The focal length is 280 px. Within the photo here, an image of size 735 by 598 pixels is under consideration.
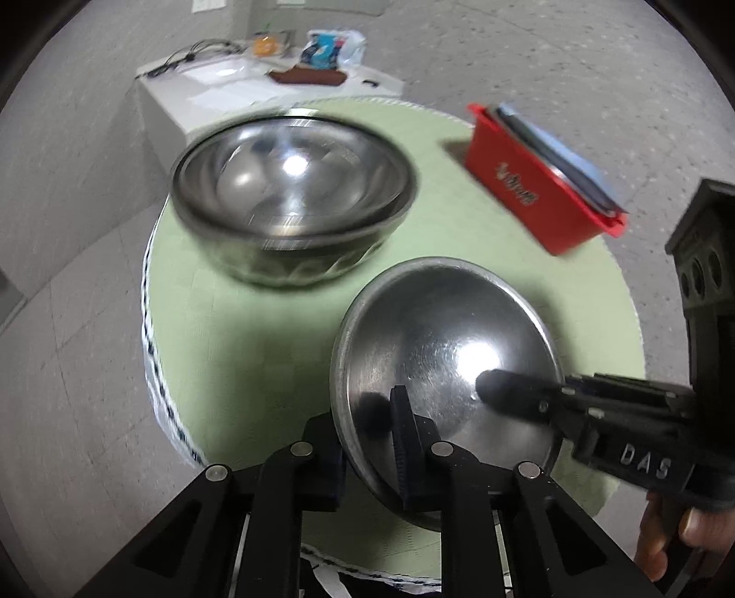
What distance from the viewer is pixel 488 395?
138 millimetres

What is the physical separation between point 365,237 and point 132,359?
125.4 centimetres

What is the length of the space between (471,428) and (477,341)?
0.047 metres

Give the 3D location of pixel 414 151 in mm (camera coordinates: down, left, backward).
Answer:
(-235, -67, -347)

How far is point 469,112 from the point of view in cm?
53.2

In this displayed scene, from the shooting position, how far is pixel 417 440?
81 millimetres

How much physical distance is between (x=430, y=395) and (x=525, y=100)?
2.189ft

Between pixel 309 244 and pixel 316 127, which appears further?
pixel 316 127

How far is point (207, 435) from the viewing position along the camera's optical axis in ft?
0.498

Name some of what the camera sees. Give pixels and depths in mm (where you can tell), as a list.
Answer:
- red bin (542, 183): 265 mm
- low white cabinet (207, 92)
- round table (220, 345): 180 mm
- shallow steel bowl (440, 359): 141 mm
- stacked steel bowls (292, 198)

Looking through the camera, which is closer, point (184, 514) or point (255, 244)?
point (184, 514)

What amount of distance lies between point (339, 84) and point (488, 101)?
1.513 ft

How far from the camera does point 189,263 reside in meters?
0.202

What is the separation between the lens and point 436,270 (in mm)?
132

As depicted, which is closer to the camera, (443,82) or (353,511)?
(353,511)

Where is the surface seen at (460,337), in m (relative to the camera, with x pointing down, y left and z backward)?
(0.010, -0.050, -0.145)

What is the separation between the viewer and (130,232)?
113.1 centimetres

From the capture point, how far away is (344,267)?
0.627 feet
